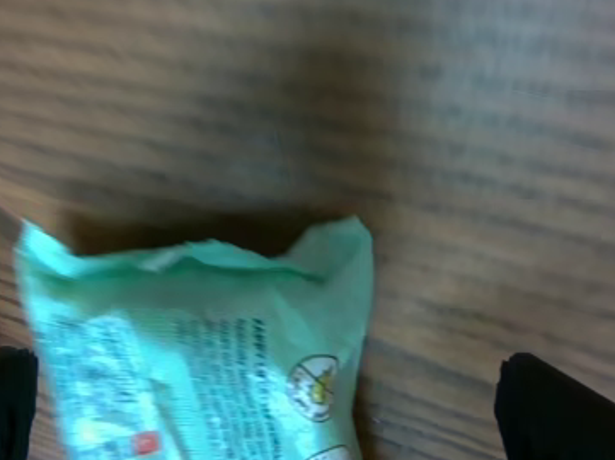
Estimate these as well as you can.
Sighting down the gripper, is the packet at 200,334 within 3 cm of that line? Answer yes or no.
yes
